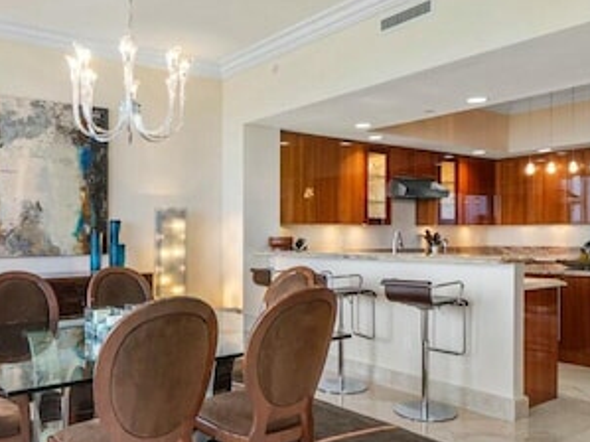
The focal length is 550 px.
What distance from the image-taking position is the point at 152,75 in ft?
18.3

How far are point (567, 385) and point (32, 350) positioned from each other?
431cm

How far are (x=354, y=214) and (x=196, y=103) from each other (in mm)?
2279

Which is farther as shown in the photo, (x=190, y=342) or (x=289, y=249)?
(x=289, y=249)

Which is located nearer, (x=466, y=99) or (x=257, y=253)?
(x=466, y=99)

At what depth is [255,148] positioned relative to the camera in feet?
19.3

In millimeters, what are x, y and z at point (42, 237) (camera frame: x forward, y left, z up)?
(4763, 2247, -158)

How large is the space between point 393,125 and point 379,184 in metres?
1.09

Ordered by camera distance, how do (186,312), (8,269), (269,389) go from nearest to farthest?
(186,312) → (269,389) → (8,269)

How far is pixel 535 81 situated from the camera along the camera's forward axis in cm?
436

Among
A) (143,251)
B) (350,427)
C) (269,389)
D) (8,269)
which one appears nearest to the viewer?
(269,389)

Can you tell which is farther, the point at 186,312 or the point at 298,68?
the point at 298,68

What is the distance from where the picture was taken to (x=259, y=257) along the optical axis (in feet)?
19.1

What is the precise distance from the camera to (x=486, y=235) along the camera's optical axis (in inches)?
350

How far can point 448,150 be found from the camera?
7914 millimetres

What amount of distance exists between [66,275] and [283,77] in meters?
2.66

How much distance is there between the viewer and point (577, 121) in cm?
751

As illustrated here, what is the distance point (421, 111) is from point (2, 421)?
14.3 ft

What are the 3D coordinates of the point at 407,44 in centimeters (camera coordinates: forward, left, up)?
(410, -79, 125)

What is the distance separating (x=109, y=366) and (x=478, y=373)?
124 inches

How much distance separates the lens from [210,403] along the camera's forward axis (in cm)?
261

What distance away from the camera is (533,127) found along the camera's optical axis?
7934 millimetres

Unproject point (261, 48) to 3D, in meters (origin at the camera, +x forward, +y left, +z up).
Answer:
(5.35, 0.34, 1.63)
